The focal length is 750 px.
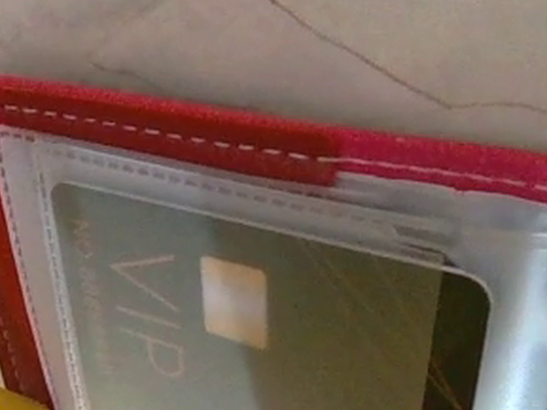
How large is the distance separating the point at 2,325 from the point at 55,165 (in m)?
0.034

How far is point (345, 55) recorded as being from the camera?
0.260 feet

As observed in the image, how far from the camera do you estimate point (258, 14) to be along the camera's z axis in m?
0.082

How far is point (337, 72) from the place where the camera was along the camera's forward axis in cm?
8.0

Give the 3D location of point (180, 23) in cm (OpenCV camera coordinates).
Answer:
(-1.1, -2.1, 8.6)

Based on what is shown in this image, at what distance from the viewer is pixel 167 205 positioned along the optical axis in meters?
0.092

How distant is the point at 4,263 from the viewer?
109 mm

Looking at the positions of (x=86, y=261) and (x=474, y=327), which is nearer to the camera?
(x=474, y=327)

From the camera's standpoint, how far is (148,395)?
0.108m

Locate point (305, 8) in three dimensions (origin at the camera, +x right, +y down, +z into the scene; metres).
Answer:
(0.003, -0.020, 0.079)

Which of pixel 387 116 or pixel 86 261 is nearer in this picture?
pixel 387 116

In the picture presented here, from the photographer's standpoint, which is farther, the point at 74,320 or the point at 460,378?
the point at 74,320

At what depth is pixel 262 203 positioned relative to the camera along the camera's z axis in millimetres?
86

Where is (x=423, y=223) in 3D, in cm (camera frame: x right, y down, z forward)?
(1.5, 0.2, 7.8)

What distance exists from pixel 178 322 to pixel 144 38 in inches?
1.47

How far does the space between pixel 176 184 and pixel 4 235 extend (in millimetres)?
33

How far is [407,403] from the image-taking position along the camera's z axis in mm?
88

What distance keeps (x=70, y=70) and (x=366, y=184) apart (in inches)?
1.67

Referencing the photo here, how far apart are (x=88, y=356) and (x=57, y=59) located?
4.4cm

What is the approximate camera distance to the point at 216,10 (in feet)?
0.275

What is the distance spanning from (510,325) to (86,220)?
55 mm
